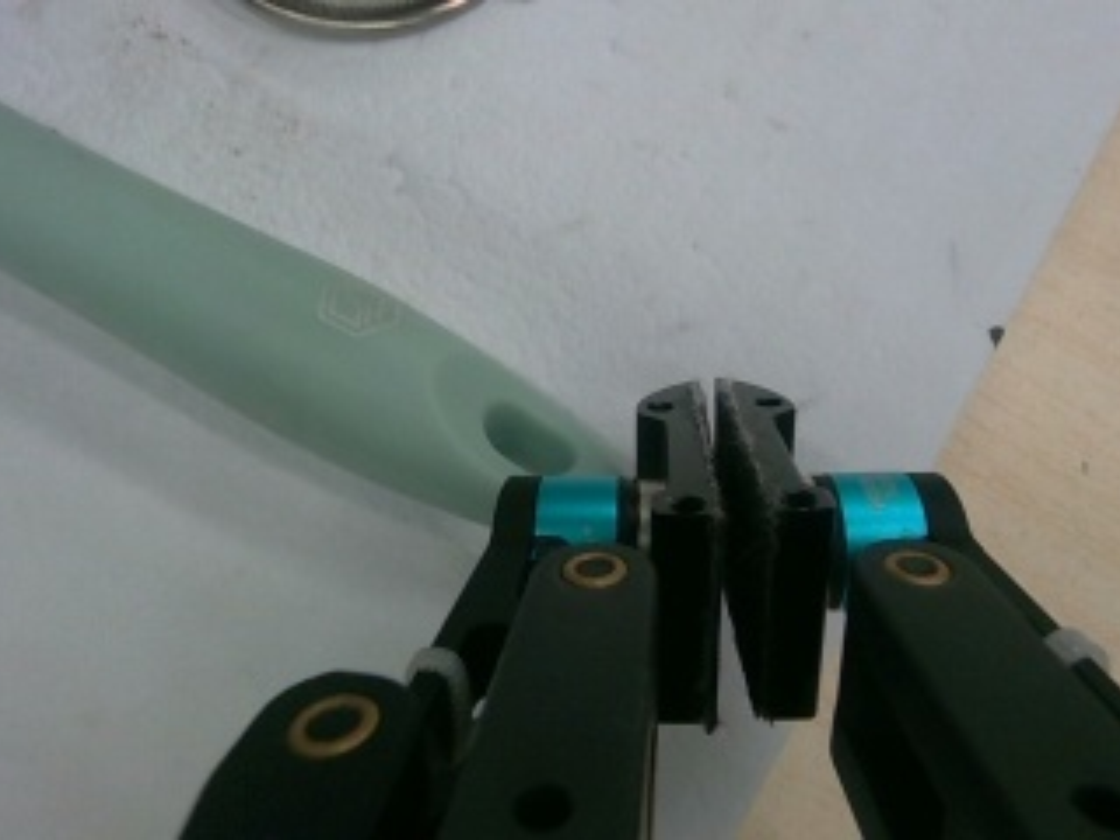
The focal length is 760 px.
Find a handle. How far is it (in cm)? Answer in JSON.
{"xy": [236, 330], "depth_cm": 11.1}
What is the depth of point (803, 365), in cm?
12.6
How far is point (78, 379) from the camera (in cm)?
12.1
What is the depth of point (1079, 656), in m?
0.063
